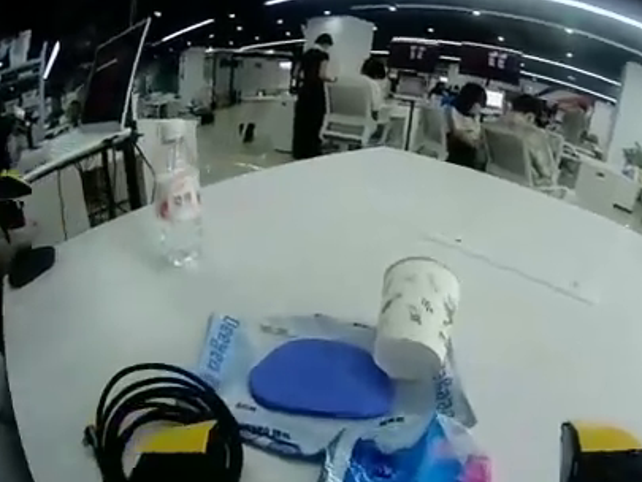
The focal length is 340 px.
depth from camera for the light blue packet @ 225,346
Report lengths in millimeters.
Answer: About 269 mm.
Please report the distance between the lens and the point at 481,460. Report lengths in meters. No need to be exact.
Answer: 0.15 m.
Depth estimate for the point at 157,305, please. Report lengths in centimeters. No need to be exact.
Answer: It's roughly 33 cm from the lens.
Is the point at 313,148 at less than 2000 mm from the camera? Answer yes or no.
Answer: No
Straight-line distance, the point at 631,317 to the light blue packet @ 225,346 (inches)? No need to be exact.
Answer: About 20 in, straight-line.
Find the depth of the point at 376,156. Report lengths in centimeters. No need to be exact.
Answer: About 103 cm.
